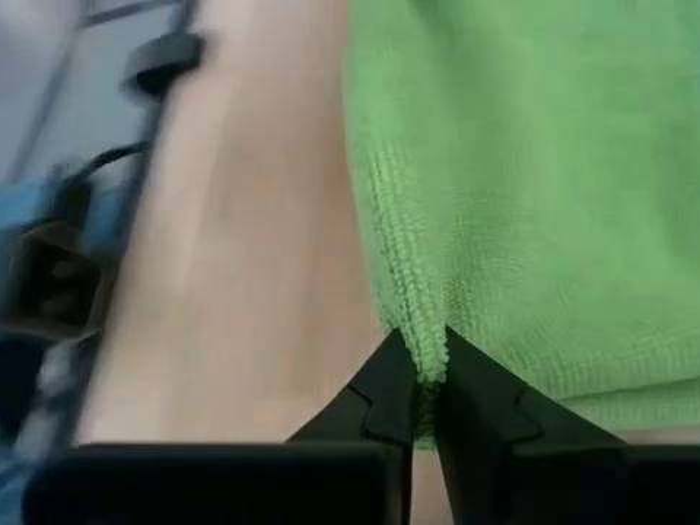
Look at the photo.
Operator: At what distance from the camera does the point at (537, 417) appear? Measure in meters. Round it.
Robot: ~0.06 m.
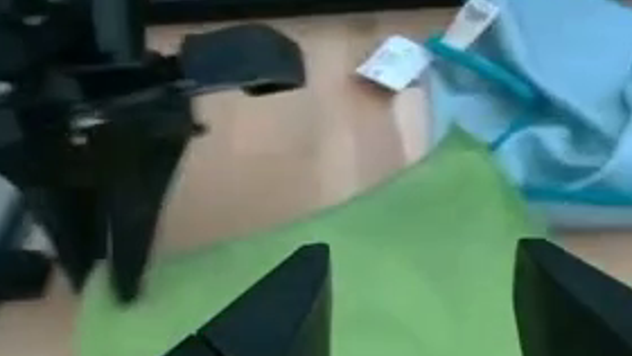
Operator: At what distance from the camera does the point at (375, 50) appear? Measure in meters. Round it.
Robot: ~0.48 m.
